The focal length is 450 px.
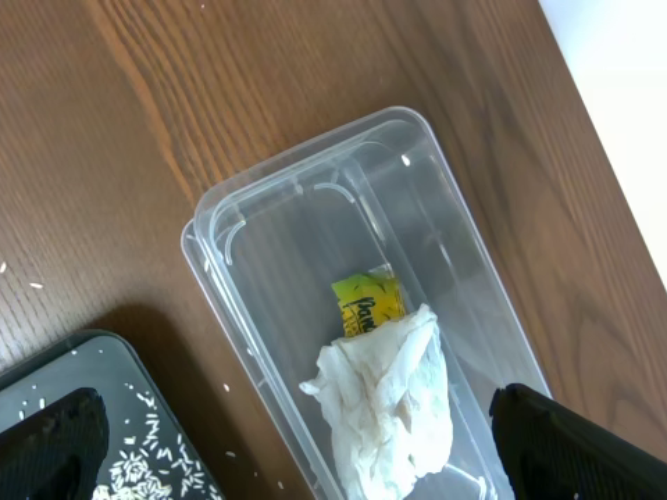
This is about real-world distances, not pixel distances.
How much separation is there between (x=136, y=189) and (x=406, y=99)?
0.217 m

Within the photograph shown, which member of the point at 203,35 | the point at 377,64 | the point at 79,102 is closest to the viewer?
the point at 79,102

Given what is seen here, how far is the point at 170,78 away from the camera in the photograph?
300 millimetres

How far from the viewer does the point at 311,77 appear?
337 mm

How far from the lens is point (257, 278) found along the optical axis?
0.314 m

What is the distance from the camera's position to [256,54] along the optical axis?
1.057ft

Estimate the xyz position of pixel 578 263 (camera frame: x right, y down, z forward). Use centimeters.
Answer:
(21.7, 1.2, 41.8)

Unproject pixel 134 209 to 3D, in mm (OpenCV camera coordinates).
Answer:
(-132, -27, 288)

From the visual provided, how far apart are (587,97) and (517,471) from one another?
0.429 metres

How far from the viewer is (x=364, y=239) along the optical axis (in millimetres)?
343

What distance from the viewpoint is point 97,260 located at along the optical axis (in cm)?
27.9

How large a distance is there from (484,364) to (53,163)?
1.147 ft

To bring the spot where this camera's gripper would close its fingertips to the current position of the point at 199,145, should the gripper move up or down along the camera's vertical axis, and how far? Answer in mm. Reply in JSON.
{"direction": "up", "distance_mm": 106}

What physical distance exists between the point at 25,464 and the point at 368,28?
36.3 centimetres

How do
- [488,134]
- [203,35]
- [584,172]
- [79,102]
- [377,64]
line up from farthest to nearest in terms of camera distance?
[584,172] → [488,134] → [377,64] → [203,35] → [79,102]

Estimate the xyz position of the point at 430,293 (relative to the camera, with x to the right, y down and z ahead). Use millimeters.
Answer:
(75, 34, 362)

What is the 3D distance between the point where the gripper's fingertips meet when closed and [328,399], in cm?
22.1

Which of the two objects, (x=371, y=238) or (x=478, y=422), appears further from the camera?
(x=478, y=422)

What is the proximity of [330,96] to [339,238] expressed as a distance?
10.7 cm

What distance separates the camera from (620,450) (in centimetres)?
6.8

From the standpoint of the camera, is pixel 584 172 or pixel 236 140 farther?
pixel 584 172

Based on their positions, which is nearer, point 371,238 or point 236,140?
point 236,140

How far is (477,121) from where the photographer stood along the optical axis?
38.7 centimetres

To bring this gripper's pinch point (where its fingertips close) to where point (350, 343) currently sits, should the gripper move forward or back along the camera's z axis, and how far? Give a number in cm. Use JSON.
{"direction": "forward", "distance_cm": 20.4}

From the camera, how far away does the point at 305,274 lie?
32.7 centimetres

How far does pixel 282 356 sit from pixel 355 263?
0.086 meters

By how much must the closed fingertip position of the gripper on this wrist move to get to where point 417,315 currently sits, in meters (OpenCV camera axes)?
(0.065, 0.011, 0.216)
